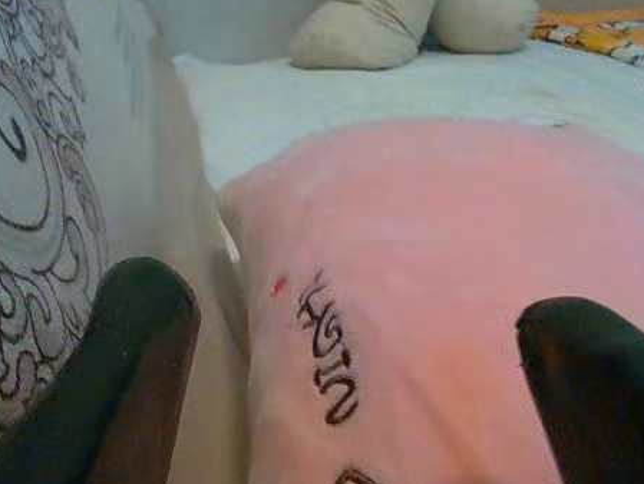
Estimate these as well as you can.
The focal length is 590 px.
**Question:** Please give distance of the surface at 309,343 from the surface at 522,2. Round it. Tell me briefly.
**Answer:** Around 109 centimeters.

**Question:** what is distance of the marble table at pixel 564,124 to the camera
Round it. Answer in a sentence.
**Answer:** No marble table in view, so I can't say.

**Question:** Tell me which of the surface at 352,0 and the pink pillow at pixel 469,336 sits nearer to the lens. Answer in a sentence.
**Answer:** The pink pillow at pixel 469,336 is closer.

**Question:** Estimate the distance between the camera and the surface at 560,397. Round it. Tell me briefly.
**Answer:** Estimated at 9 centimeters.

